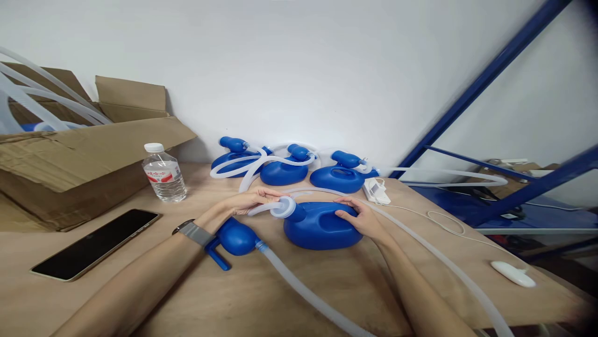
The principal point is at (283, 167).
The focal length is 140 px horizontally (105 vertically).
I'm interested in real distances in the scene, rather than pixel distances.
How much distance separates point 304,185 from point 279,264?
38.7 centimetres

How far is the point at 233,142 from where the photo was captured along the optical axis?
0.54 m

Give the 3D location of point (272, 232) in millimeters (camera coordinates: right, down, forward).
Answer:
(-28, 225, 377)

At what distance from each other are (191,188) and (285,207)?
1.241 ft

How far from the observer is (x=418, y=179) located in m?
0.92

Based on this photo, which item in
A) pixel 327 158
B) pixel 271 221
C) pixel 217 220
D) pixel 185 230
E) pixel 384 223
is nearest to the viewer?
pixel 185 230

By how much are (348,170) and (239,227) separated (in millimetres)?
463

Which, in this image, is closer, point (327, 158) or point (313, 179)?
point (313, 179)

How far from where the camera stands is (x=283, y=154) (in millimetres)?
680

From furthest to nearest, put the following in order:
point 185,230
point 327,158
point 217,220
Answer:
1. point 327,158
2. point 217,220
3. point 185,230

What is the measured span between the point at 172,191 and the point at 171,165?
0.336 ft

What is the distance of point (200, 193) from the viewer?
47.1 cm

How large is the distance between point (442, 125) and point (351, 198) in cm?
69.3

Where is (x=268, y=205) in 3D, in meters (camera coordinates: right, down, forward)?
(-0.032, 0.111, 0.315)

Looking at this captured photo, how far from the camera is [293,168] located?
570mm

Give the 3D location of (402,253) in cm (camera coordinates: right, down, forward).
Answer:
(23.6, 22.3, 28.4)

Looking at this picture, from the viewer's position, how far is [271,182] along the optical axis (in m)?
0.58

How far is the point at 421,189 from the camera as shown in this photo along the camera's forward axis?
35.32 inches

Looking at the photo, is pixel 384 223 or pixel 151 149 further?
pixel 384 223

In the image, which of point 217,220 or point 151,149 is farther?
point 151,149

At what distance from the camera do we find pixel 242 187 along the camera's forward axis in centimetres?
34.2

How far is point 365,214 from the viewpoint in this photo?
326mm

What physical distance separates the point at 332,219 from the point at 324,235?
0.156ft
